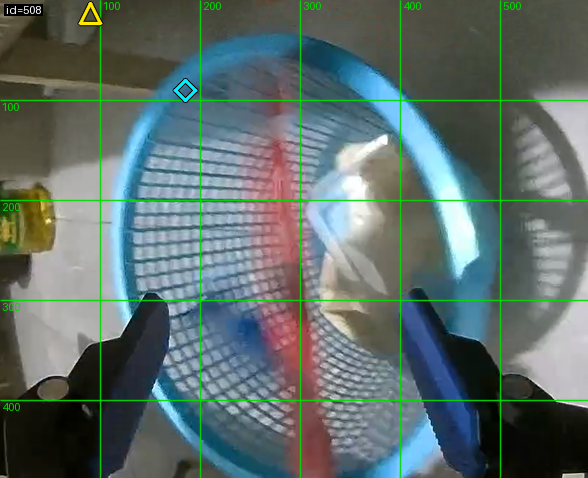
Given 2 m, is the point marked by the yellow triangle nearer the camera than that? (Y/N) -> Y
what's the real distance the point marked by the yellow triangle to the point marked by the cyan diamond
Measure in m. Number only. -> 0.618
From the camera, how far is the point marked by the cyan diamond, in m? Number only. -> 0.272
